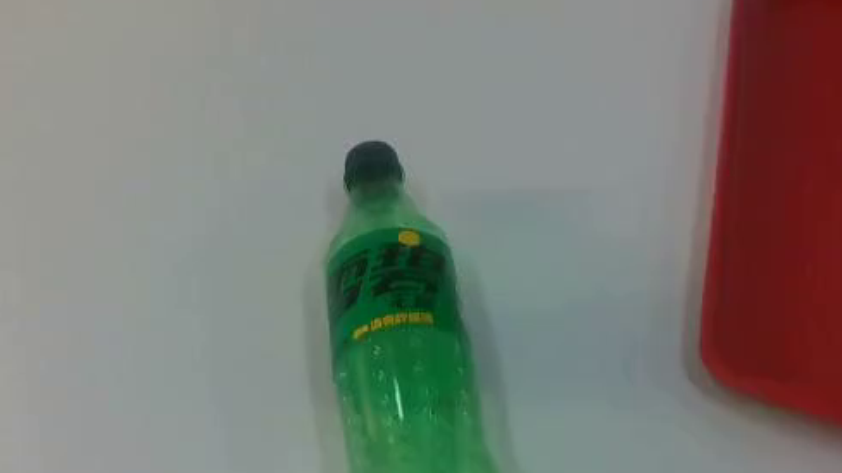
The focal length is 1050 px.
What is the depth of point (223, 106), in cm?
64.1
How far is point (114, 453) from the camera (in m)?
0.482
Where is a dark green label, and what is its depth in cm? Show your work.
Pixel: (394, 283)
Edge pixels: (328, 298), (453, 271)
Apparent size = sqrt((453 - 328)^2 + (298 - 271)^2) = 128 px
Real size: about 5.7 cm
Depth = focal length * real size / apparent size = 1050 * 5.7 / 128 = 46.8 cm
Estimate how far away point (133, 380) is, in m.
0.509
